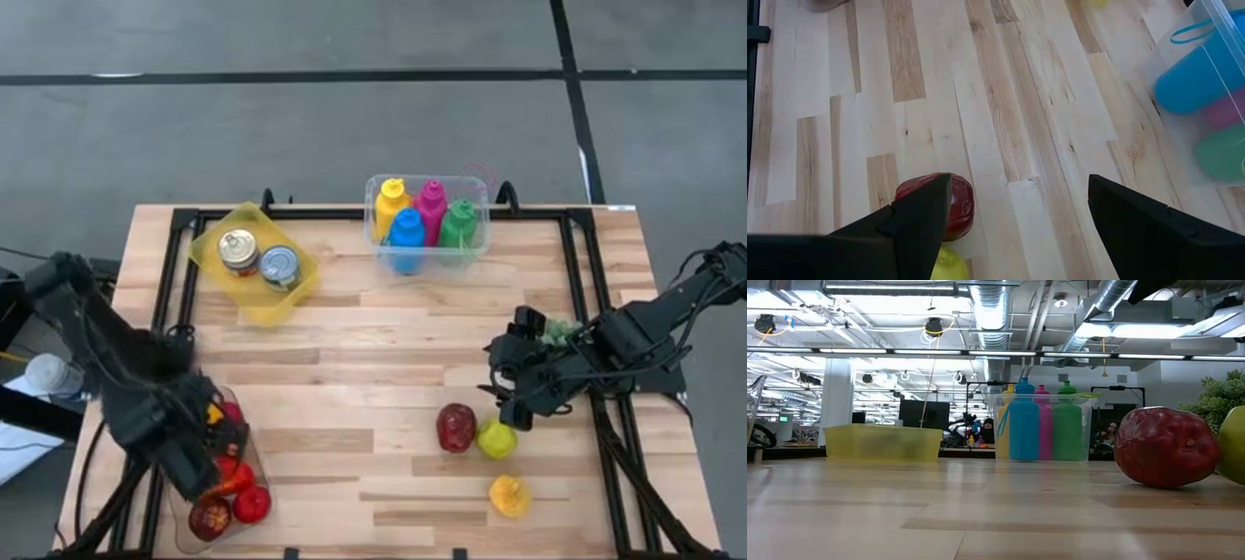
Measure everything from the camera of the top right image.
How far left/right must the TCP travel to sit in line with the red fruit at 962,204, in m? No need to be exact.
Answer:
Estimate: 0.05 m left.
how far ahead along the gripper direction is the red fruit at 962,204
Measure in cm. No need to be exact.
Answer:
13 cm ahead.
